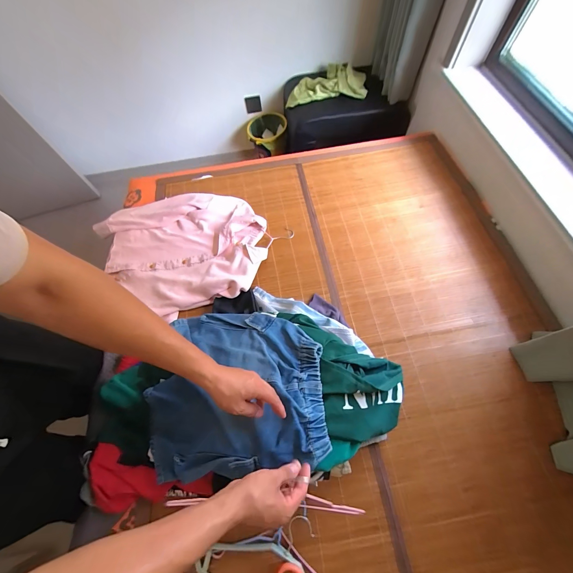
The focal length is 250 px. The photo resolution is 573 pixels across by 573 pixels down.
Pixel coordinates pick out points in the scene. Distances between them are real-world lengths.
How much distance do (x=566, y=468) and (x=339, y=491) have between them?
1.762 ft

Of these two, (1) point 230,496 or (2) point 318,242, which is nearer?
(1) point 230,496

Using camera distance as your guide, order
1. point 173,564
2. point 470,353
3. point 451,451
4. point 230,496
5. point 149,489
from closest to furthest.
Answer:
point 173,564 < point 230,496 < point 149,489 < point 451,451 < point 470,353

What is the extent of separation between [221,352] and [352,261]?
53.1cm

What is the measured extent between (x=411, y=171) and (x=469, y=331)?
2.319 feet

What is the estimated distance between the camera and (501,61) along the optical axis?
3.288 ft

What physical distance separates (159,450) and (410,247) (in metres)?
0.943

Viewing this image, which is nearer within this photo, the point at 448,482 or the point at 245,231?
the point at 448,482

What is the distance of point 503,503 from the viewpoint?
0.594 m

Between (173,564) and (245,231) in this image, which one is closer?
(173,564)

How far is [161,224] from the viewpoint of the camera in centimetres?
93.6

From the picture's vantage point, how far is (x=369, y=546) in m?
0.566

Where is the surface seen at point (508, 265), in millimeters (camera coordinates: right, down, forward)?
(733, -69, 840)

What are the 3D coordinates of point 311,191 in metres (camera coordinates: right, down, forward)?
(0.100, -0.387, 1.038)

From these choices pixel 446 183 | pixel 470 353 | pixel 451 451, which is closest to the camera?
pixel 451 451

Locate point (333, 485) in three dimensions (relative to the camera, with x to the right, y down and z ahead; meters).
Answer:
(0.114, 0.479, 0.614)

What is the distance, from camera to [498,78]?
1037 mm

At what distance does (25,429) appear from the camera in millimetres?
529

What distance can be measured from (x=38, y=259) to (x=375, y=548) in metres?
0.819

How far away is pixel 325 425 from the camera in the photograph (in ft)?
1.684

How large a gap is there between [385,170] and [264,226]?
591 millimetres

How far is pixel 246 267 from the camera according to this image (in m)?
0.808

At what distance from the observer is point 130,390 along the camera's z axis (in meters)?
0.664
